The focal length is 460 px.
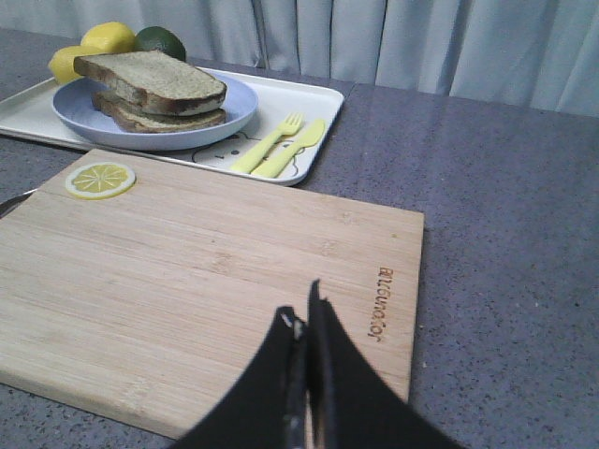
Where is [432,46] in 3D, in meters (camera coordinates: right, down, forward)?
(0.200, -0.245, 0.680)

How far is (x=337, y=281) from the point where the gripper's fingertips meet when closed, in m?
0.216

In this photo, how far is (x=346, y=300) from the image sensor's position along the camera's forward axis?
0.316 metres

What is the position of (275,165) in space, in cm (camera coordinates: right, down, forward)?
(-2.2, -5.1, 47.9)

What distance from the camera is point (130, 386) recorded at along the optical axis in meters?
0.256

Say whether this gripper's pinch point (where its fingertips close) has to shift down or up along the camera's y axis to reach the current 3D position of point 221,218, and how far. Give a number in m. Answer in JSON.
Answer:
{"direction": "up", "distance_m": 0.028}

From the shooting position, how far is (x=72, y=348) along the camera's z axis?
274 millimetres

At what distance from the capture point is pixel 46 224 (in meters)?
0.365

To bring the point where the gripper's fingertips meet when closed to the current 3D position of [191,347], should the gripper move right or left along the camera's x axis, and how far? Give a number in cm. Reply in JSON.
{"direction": "left", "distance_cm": 6.6}

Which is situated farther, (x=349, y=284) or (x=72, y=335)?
(x=349, y=284)

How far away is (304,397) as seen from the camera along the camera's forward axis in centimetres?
8.4

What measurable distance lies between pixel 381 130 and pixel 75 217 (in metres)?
0.374

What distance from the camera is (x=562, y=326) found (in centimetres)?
33.3

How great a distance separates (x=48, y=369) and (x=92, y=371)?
0.025m

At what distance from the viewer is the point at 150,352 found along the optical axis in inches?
10.80

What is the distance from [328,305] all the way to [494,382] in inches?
8.92

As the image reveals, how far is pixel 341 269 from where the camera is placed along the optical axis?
13.42 inches

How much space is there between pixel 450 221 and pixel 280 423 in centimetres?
39.5

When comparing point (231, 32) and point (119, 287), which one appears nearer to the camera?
point (119, 287)

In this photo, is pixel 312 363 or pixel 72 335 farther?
pixel 72 335

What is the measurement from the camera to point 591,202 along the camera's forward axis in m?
0.477

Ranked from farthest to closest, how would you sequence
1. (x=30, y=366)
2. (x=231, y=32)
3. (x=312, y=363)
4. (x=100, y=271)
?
(x=231, y=32)
(x=100, y=271)
(x=30, y=366)
(x=312, y=363)

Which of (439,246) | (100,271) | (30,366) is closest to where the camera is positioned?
(30,366)

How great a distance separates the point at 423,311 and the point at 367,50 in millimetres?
485

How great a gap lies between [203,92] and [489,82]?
431 mm

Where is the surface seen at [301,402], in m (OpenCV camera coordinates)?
(0.001, 0.031, 0.075)

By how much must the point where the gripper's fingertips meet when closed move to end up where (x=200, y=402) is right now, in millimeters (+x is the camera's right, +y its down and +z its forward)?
(-55, 70, 133)
